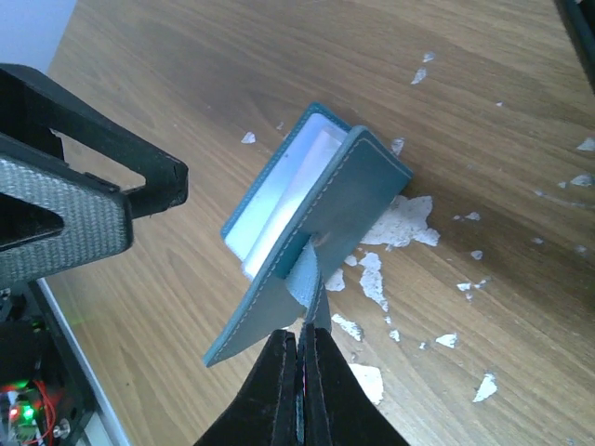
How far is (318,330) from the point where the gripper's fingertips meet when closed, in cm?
1.0

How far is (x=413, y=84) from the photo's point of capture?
0.194 meters

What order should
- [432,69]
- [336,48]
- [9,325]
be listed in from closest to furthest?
[432,69], [336,48], [9,325]

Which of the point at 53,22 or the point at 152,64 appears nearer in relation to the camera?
the point at 152,64

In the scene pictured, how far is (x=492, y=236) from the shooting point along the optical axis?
16.5 cm

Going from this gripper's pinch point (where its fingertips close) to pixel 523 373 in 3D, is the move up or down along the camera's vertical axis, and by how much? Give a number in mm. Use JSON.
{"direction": "down", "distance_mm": 30}

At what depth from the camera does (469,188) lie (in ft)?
0.566

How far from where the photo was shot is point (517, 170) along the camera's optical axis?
163 mm

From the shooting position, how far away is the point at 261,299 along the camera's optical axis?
13.3cm

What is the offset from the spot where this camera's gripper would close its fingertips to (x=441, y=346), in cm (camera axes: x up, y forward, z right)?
(-2.4, 7.4, 6.6)

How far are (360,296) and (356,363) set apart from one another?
3.5cm

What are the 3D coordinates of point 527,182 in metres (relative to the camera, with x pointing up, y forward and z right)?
(0.019, 0.160, 0.102)

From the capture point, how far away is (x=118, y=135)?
123 mm

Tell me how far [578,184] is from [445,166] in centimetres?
5.4

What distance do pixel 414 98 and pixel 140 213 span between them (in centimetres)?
14.8

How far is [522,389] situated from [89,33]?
0.494 metres

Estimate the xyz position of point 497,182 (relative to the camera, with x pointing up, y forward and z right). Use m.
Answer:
(0.019, 0.167, 0.092)

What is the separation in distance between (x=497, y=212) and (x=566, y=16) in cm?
7.9

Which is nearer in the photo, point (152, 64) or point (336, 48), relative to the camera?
point (336, 48)

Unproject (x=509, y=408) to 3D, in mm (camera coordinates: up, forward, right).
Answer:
(-78, 153, 89)

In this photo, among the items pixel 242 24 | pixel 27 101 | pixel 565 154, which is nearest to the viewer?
pixel 27 101

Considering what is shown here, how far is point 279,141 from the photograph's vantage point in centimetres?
23.7

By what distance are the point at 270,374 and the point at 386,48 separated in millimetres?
196

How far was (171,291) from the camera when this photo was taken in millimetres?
271

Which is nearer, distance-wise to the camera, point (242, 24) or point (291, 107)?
point (291, 107)

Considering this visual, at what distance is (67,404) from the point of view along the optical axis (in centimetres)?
30.7

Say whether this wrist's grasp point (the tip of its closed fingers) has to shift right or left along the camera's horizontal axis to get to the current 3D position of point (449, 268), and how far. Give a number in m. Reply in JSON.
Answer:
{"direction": "right", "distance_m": 0.071}
